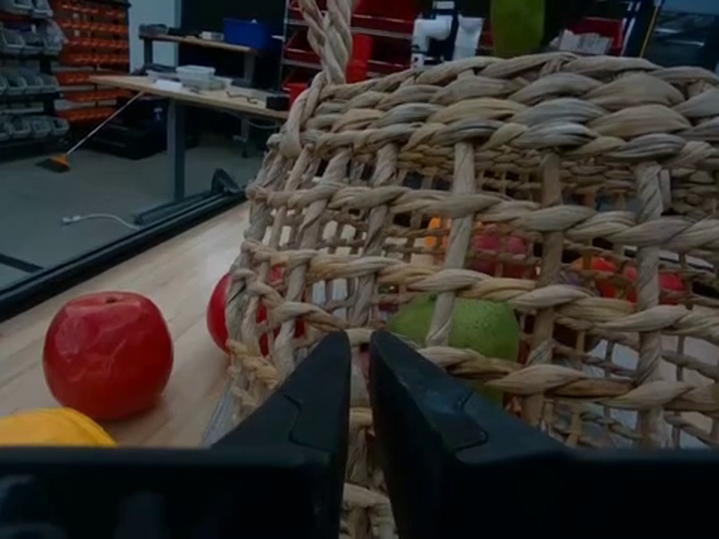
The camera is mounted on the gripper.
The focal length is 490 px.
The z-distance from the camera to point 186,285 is 46.2 cm.
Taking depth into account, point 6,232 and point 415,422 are 266.5 cm apart.
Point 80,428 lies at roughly 20.9 cm from the camera.
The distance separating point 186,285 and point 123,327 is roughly 18.4 cm.
